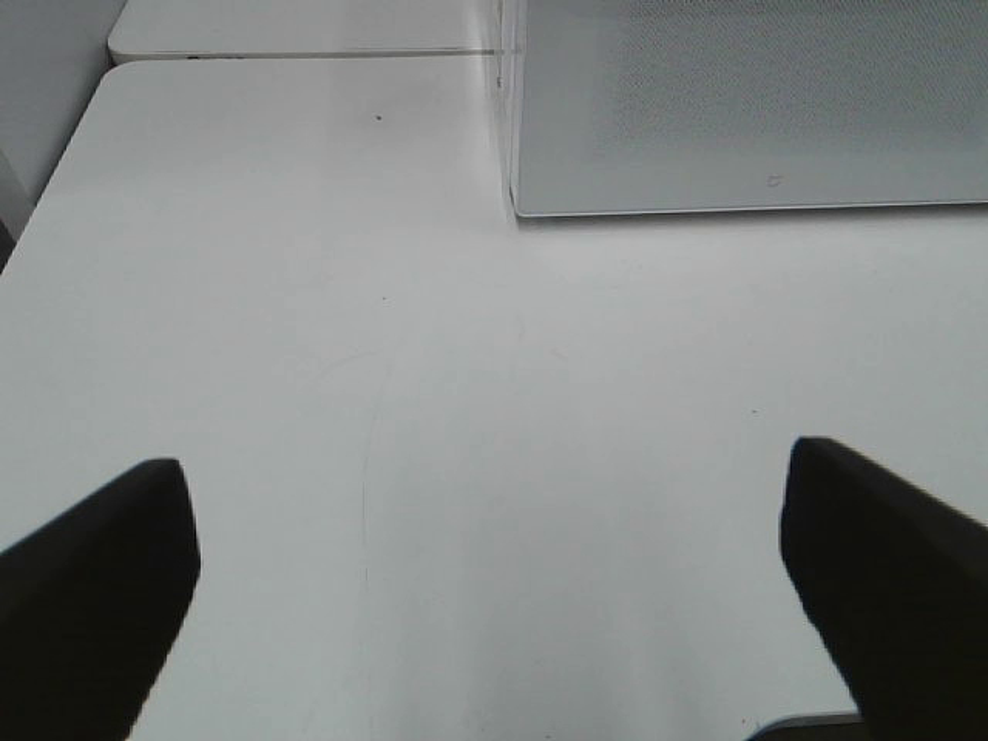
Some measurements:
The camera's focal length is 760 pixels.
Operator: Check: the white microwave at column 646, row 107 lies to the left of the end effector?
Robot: nope
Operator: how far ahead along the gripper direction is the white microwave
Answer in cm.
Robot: roughly 39.3 centimetres
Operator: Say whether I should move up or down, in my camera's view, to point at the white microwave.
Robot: up
